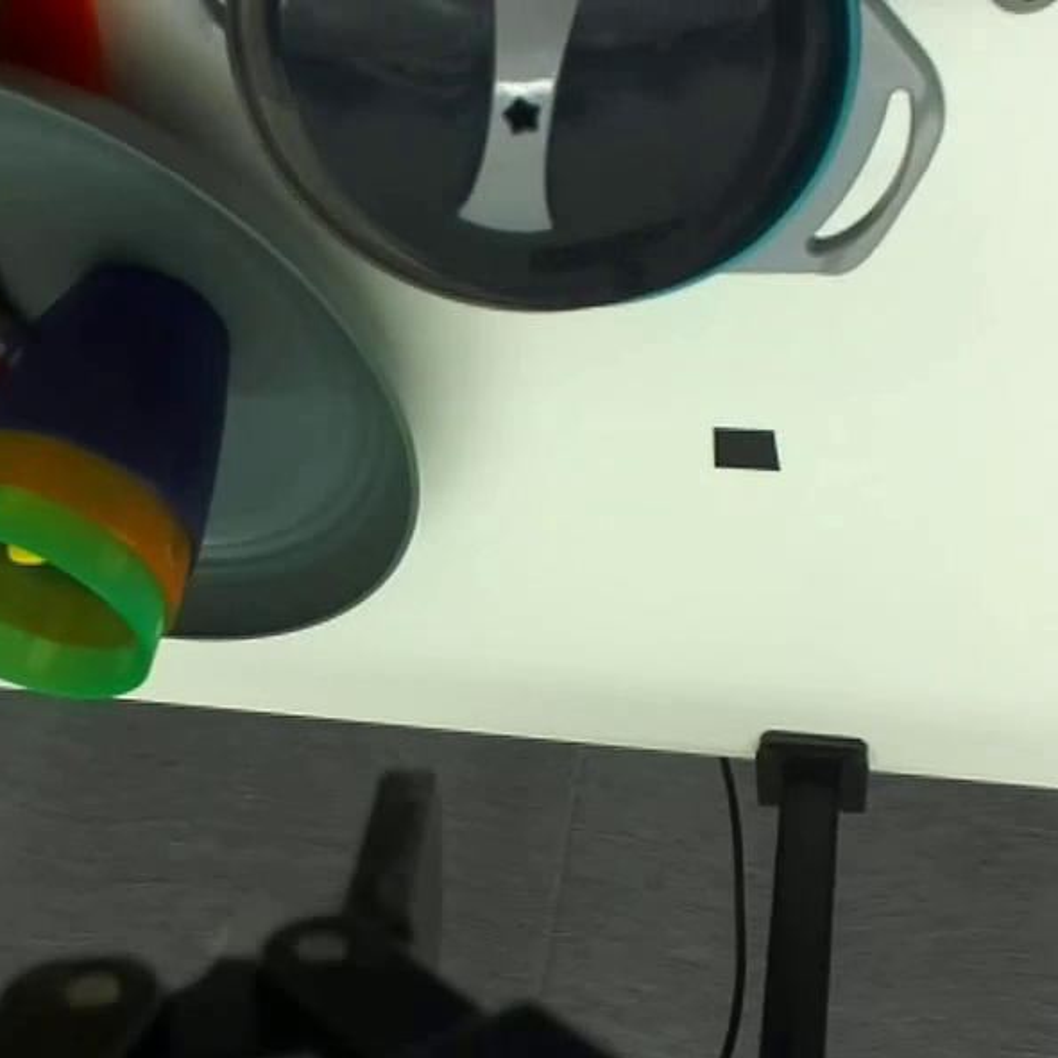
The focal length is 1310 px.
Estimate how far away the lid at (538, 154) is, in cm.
25.7
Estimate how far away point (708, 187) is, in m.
0.26
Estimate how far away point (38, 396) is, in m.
0.34
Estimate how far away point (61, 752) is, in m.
1.09
